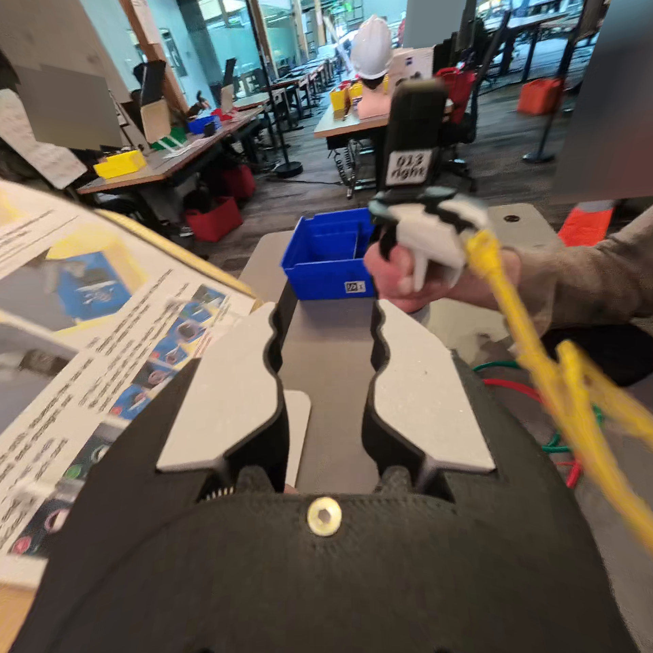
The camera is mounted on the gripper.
Let me know the depth of the spot at (515, 587). In centimetres, please. Leave out the unit.
4
depth of the spot at (127, 395)
In centimetres, please. Leave out the unit.
24
Could you figure out which of the spot at (50, 14) and the spot at (224, 230) is farther away?
spot at (50, 14)
Of the spot at (118, 198) and the spot at (44, 32), which one is farther from the camera?
spot at (44, 32)
is the spot at (488, 47) closer than 300cm to the camera
nope
I'd like to know the distance between the spot at (127, 395) and the spot at (488, 47). In centimetres, please. Leave out the unit.
599
